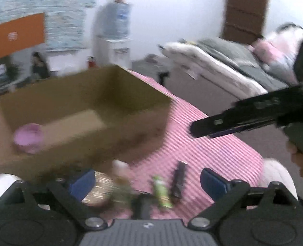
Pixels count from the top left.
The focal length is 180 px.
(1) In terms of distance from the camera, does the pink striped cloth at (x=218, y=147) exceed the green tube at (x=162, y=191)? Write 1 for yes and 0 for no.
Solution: 1
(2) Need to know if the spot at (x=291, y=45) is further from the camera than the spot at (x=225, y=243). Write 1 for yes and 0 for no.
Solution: 1
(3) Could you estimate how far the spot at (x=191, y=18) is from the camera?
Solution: 219.2 cm.
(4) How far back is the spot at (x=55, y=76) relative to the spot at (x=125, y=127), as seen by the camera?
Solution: 136.2 cm.
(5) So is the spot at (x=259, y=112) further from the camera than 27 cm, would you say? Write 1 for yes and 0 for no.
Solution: 0
